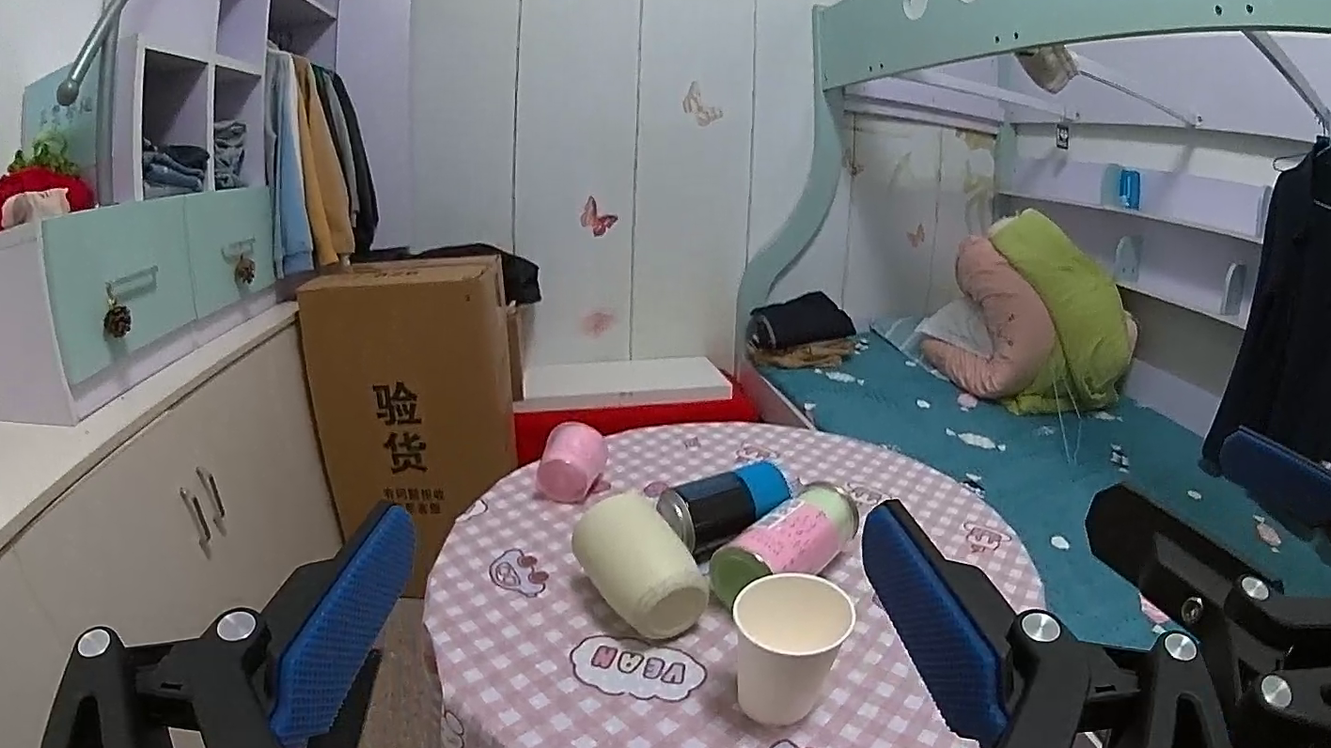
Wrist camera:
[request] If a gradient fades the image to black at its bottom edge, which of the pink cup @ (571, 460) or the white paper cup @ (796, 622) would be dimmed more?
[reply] The white paper cup.
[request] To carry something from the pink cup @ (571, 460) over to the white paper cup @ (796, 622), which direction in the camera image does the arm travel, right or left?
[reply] Right.
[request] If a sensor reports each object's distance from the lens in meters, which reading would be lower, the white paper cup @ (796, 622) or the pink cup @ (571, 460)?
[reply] The white paper cup.
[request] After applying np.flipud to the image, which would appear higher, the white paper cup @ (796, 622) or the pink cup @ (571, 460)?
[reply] The white paper cup.
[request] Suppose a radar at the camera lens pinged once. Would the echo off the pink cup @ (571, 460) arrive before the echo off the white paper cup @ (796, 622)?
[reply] No.
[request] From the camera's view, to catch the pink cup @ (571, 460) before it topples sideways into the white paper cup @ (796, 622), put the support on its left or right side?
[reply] Right.
